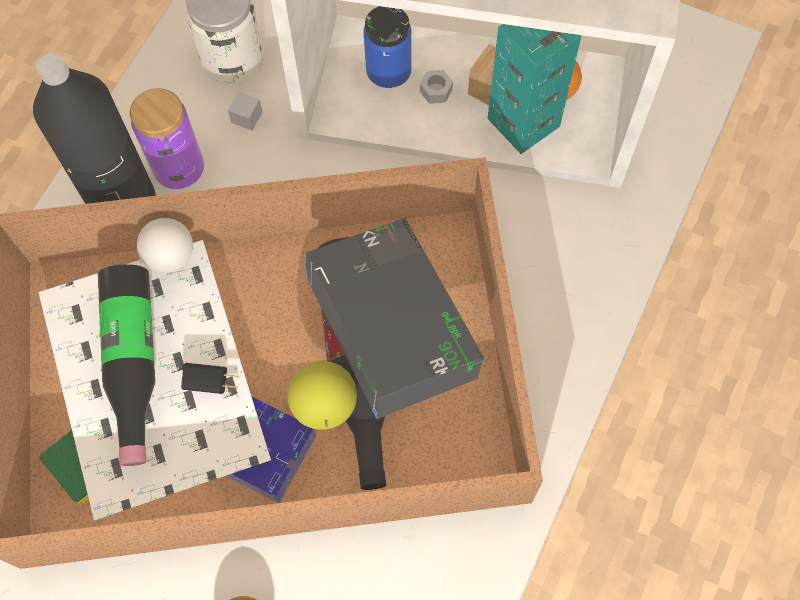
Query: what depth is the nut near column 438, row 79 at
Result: 1.49 m.
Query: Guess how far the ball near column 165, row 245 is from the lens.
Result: 1.31 m.
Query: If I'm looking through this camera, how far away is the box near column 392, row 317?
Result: 1.24 m.
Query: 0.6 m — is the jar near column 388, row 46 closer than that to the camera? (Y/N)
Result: N.
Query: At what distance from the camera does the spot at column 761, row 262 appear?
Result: 2.10 m.
